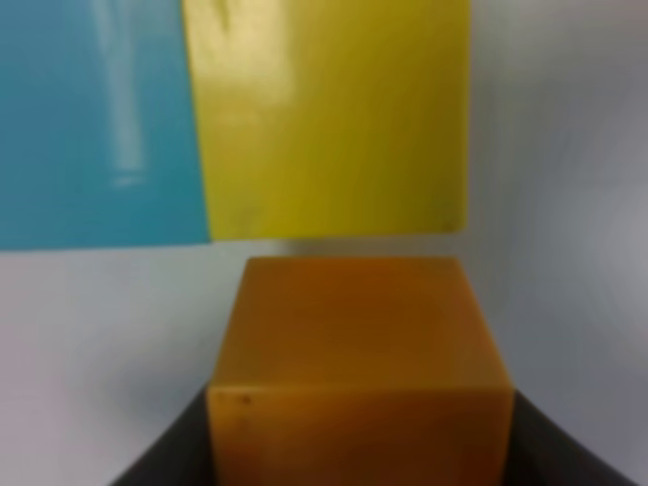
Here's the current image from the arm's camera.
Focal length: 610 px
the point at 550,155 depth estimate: 13.3cm
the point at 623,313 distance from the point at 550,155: 4.4cm
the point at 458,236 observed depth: 14.1cm
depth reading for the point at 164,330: 14.5cm
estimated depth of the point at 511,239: 14.0cm
